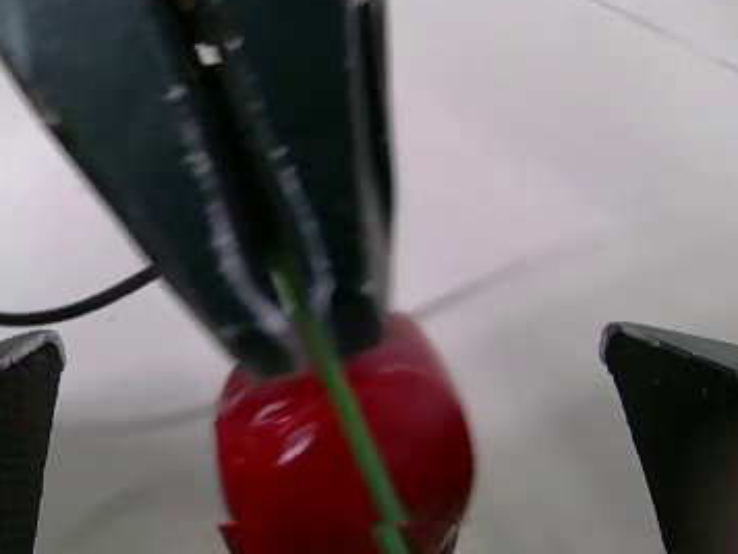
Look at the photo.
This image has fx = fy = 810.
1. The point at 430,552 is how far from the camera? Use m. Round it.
0.09 metres
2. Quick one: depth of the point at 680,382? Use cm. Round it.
9 centimetres
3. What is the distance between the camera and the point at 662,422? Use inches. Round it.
4 inches
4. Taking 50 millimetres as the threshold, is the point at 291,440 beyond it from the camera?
yes
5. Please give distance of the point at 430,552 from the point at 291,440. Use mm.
20 millimetres
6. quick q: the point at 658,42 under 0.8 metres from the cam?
yes
